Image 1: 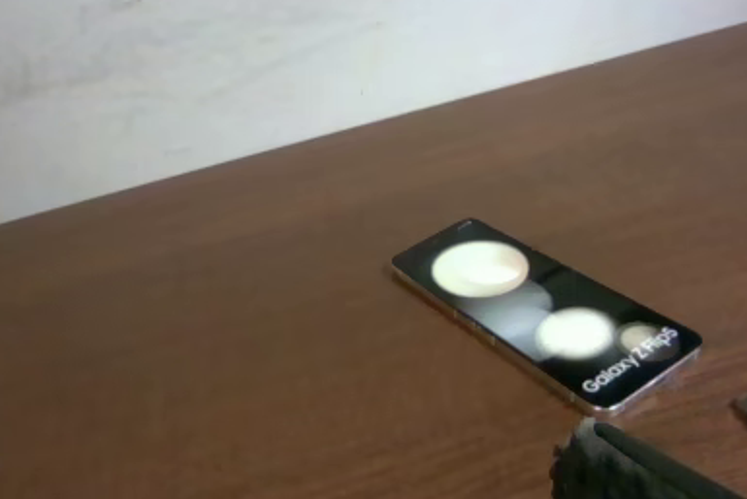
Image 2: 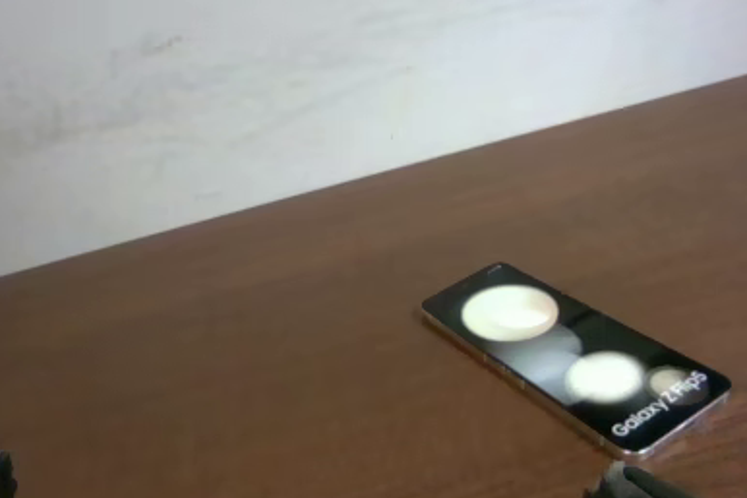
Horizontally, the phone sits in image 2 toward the right.
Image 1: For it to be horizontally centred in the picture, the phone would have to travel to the left.
